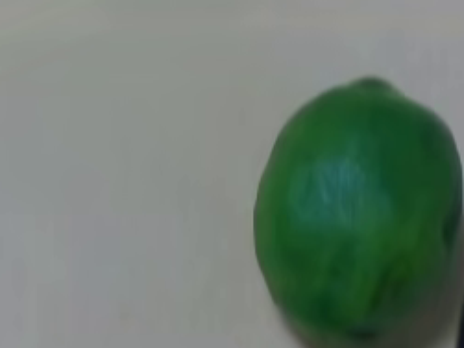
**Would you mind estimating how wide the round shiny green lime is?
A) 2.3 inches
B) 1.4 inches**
A

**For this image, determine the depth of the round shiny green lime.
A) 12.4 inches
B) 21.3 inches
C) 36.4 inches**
A

